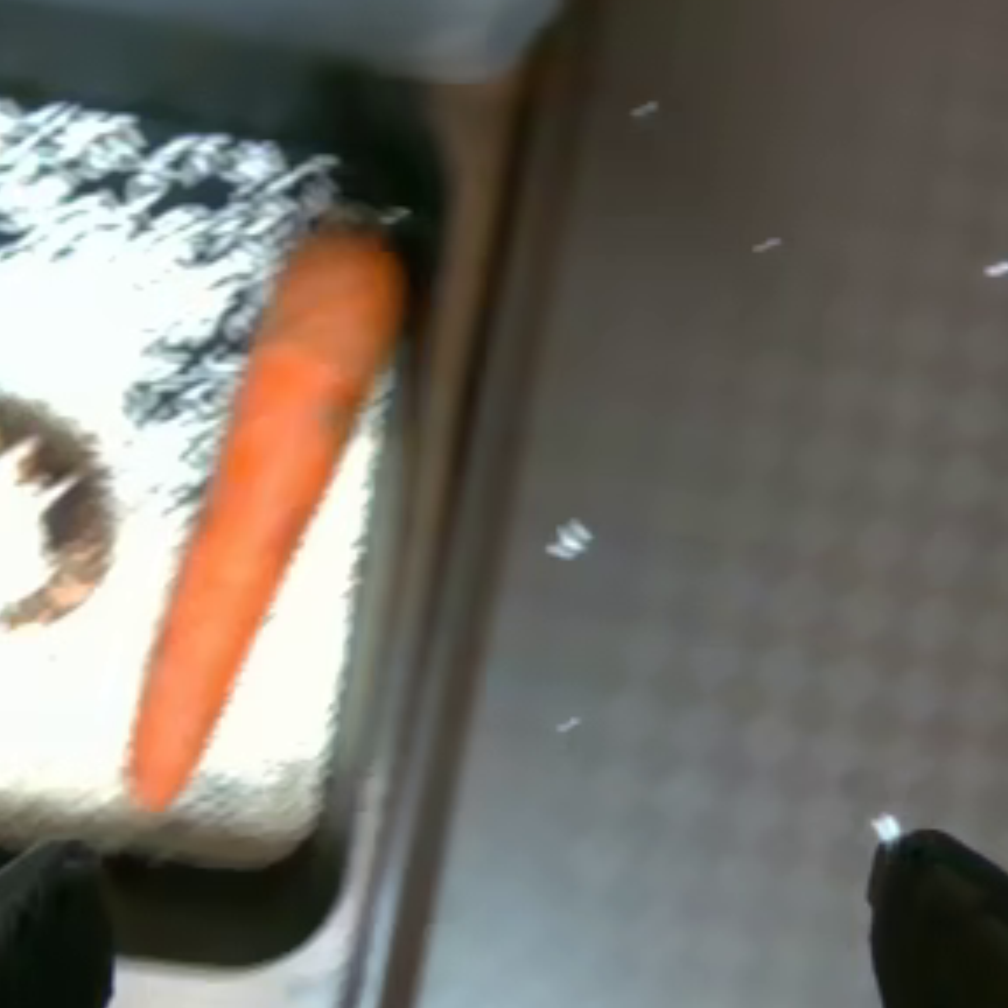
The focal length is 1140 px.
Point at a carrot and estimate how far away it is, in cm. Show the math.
Position in the image: (334, 302)
Opposite edges: (129, 759), (370, 235)
Size in the image = √((370 − 129)² + (759 − 235)²) = 577 px
Real size ≈ 12.5 cm
Distance from the camera = focal length × real size / size in the image = 1140 × 12.5 / 577 = 24.7 cm
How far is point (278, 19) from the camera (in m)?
0.23
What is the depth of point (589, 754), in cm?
27.3
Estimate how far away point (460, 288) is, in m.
0.26
